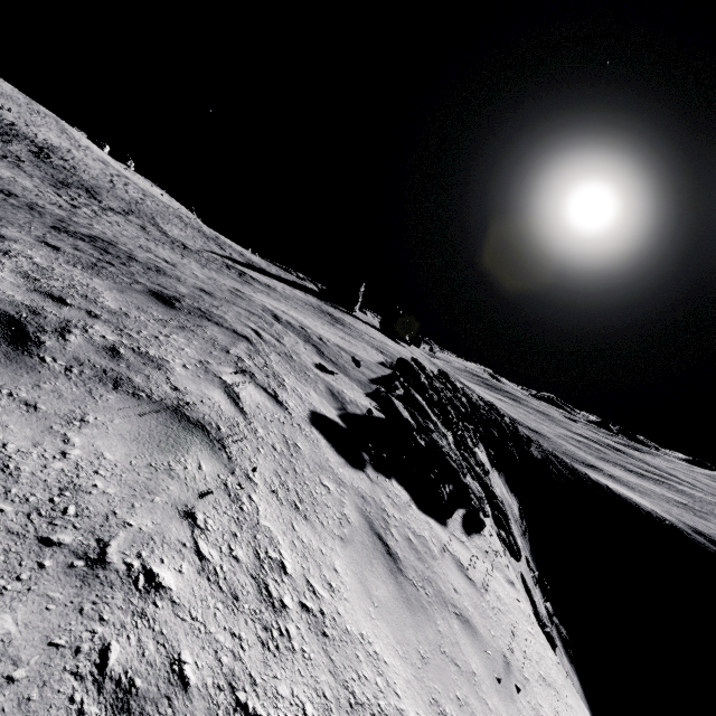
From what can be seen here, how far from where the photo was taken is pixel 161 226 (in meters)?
34.8

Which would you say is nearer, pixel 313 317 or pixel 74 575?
pixel 74 575

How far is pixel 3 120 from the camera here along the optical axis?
119 feet

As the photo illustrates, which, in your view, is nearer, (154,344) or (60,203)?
(154,344)

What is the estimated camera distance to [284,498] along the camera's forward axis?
338 centimetres

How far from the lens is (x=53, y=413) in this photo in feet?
7.61

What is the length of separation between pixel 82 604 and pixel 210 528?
2.83ft

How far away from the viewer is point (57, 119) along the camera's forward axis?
5869 centimetres

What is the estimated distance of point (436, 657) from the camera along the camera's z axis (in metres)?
3.45

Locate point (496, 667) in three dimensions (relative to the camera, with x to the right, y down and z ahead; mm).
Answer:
(1584, 3547, 4105)

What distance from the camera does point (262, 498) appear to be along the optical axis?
3.03m

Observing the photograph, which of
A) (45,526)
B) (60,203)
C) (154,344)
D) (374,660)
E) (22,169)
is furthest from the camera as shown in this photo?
(22,169)

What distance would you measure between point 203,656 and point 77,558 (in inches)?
27.4

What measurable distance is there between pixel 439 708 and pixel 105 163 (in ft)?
230

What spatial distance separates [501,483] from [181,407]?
2447cm

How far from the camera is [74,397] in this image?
2578 millimetres

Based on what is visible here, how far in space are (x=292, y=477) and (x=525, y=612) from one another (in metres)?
5.14

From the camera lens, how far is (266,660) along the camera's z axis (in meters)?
1.87

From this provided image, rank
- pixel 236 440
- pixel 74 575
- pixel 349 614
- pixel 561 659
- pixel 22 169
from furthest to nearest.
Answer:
pixel 22 169 > pixel 561 659 > pixel 236 440 > pixel 349 614 > pixel 74 575

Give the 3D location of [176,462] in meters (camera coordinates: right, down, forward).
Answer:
(-1.25, 0.72, 2.46)

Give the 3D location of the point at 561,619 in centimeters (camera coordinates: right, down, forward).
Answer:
(1200, 1544, 2116)

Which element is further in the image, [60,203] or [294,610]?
[60,203]

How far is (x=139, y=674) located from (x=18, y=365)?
238cm
